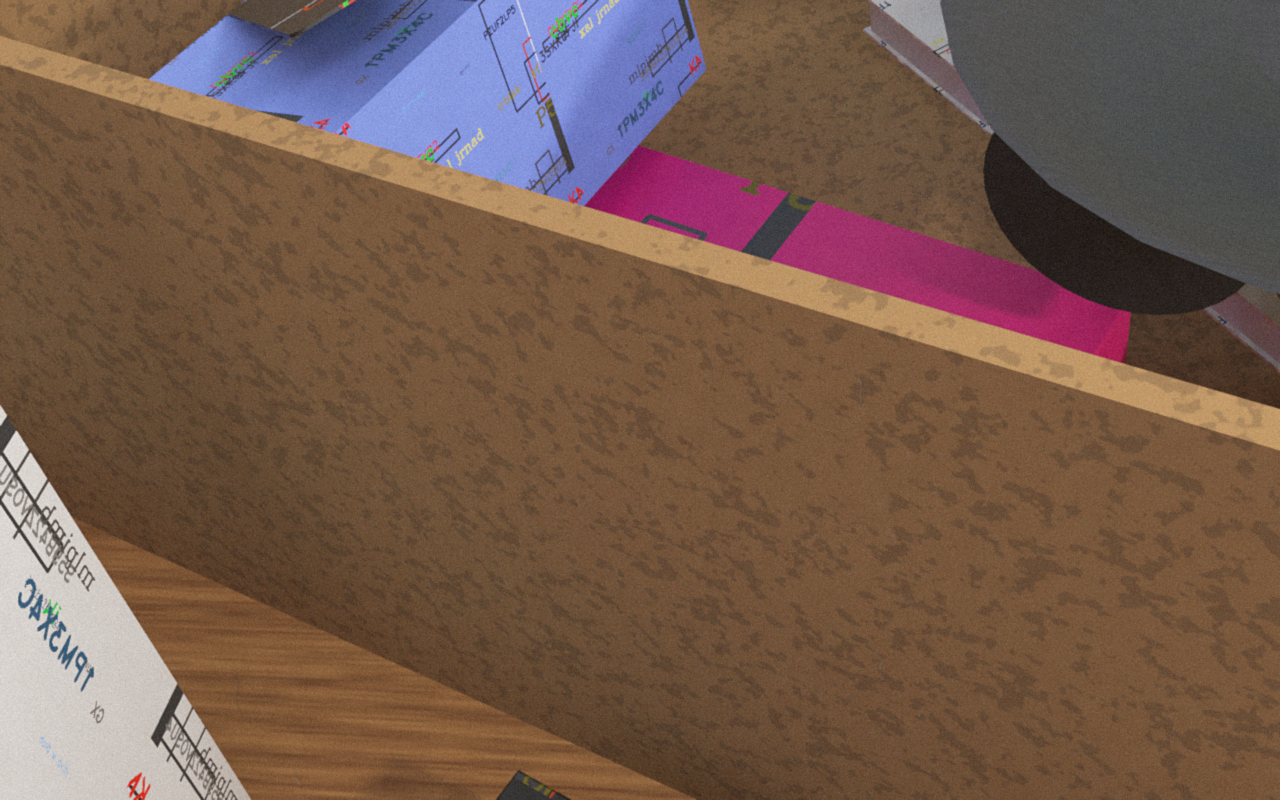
(1) Please report the distance between the lens and the surface at (329,460). Give it in inches. Answer in JSON.
Solution: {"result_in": 13.8}
(2) Please report the distance between the lens and the surface at (781,223). Give it in inches. Answer in JSON.
Solution: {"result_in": 17.2}
(3) Please report the distance between the lens and the surface at (1048,363). Give it in inches. Answer in JSON.
Solution: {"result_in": 8.7}
(4) Please report the distance between the lens and the surface at (759,734). Give it in inches. Answer in JSON.
Solution: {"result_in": 13.3}
(5) Please report the distance between the lens and the surface at (156,379). Give it in inches. Answer in JSON.
Solution: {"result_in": 14.4}
(6) Please report the distance between the lens and the surface at (1229,231). Give it in inches. Answer in JSON.
Solution: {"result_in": 10.7}
